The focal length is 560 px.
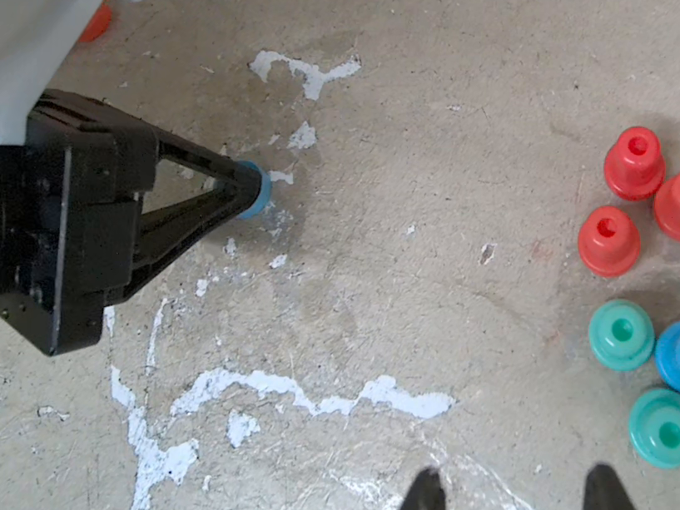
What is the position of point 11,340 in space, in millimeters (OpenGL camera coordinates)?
(-150, -35, -342)

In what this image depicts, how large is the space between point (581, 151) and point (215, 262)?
0.598ft

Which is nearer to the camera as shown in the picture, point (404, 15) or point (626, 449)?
point (626, 449)

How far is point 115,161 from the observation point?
198mm

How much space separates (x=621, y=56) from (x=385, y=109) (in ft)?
0.390

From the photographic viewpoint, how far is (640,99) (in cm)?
22.8

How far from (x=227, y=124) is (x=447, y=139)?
0.389 feet

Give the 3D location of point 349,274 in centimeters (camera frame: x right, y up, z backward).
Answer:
(0.8, -0.8, -27.3)

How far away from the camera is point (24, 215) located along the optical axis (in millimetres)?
209

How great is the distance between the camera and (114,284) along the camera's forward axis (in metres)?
0.211

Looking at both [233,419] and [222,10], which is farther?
[222,10]

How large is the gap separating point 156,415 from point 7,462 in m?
0.074

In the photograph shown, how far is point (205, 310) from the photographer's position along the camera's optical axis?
0.985 feet

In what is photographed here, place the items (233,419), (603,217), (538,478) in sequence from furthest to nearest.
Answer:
(233,419), (538,478), (603,217)

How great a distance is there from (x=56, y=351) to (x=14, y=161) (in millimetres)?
56

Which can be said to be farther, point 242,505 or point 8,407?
point 8,407

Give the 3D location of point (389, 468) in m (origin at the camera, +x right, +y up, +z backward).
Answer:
(0.024, -0.082, -0.250)

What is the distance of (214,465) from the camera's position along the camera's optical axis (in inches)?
11.16

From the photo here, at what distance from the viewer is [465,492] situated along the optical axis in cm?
23.5

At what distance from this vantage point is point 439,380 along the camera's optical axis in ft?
0.809

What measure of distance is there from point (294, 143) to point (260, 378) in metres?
0.105

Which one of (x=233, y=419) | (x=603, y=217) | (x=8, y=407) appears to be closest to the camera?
(x=603, y=217)

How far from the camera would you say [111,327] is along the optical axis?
320 millimetres
